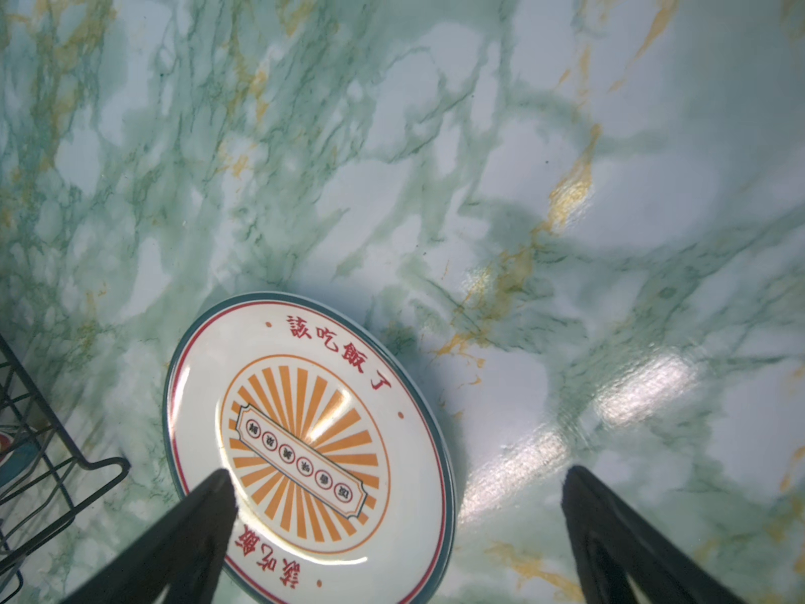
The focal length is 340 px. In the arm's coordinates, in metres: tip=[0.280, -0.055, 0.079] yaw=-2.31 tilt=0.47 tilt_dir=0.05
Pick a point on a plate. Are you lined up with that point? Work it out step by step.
Plate: pixel (295, 405)
Where the gripper would land: (443, 386)
Gap right in the image ≈ -0.082 m
Gap up in the image ≈ -0.021 m
Image right, in the arm's axes = (cos(yaw), sin(yaw)) = (cos(-2.31), sin(-2.31)) = (-0.674, -0.739)
Image up, in the arm's axes = (-sin(yaw), cos(yaw)) = (0.739, -0.674)
Move = gap right * image right + gap up * image up = -0.082 * (-0.674, -0.739) + (-0.021) * (0.739, -0.674) = (0.040, 0.075) m
Goal = tip + move = (0.280, -0.055) + (0.040, 0.075) = (0.320, 0.020) m
Length of the move = sqrt(0.040^2 + 0.075^2) = 0.085 m
Lined up (within 0.02 m)? 0.085 >= 0.02, so no
